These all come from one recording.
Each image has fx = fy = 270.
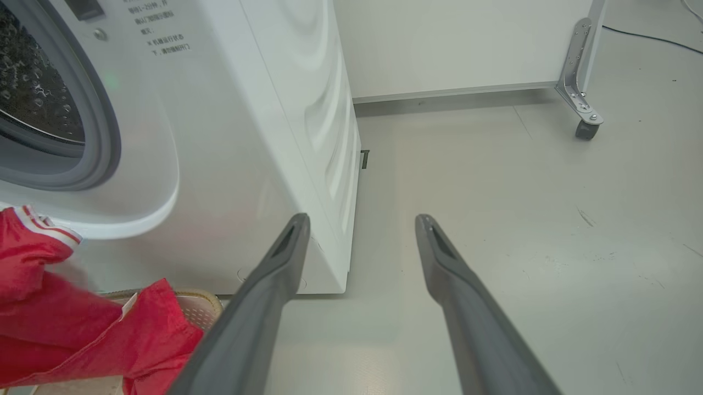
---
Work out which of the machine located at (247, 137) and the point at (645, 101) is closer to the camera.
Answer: the machine located at (247, 137)
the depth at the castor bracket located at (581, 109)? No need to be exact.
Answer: 0.62 m
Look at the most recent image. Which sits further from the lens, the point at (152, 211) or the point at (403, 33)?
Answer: the point at (403, 33)
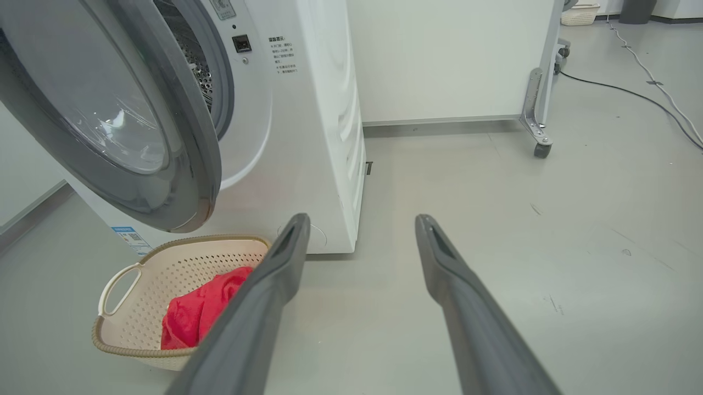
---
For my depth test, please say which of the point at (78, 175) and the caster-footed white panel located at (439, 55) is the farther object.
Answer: the caster-footed white panel located at (439, 55)
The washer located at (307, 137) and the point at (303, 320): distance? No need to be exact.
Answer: 0.34 m
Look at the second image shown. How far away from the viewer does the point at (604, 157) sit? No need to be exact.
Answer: 0.77 m
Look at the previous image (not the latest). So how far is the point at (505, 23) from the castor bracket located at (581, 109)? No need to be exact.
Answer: 0.27 m
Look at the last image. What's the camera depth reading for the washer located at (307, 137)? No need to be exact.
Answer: 0.41 m
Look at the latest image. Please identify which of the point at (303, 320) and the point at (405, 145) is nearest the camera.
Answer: the point at (303, 320)
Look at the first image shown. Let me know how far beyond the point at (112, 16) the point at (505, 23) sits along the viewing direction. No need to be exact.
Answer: 0.44 m
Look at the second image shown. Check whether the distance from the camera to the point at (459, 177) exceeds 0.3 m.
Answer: yes
